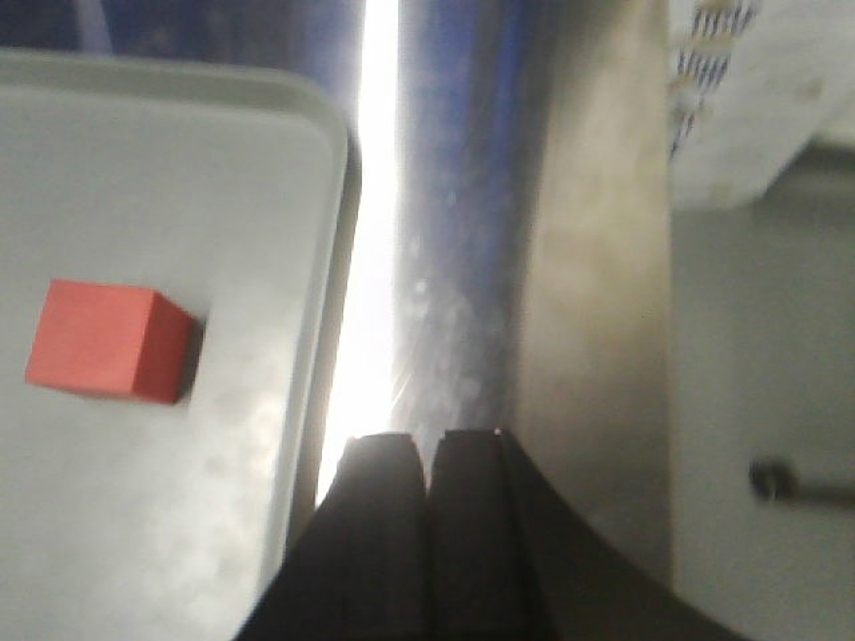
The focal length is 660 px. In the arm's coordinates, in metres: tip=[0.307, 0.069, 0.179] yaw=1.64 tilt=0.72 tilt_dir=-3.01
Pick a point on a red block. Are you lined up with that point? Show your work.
Red block: pixel (108, 339)
Going straight down, the gripper lands at: (428, 463)
Offset right in the picture ≈ -0.100 m
Offset up in the picture ≈ 0.044 m
Picture right, in the arm's axes = (cos(yaw), sin(yaw)) = (cos(1.64), sin(1.64)) = (-0.069, 0.998)
Picture up, in the arm's axes = (-sin(yaw), cos(yaw)) = (-0.998, -0.069)
Move = offset right × picture right + offset up × picture up = -0.100 × (-0.069, 0.998) + 0.044 × (-0.998, -0.069) = (-0.037, -0.103) m
New position = tip + move = (0.307, 0.069) + (-0.037, -0.103) = (0.270, -0.034) m
Distance to move = √((-0.037)² + (-0.103)²) = 0.109 m
Lined up (within 0.02 m)? 0.109 ≥ 0.02, so no
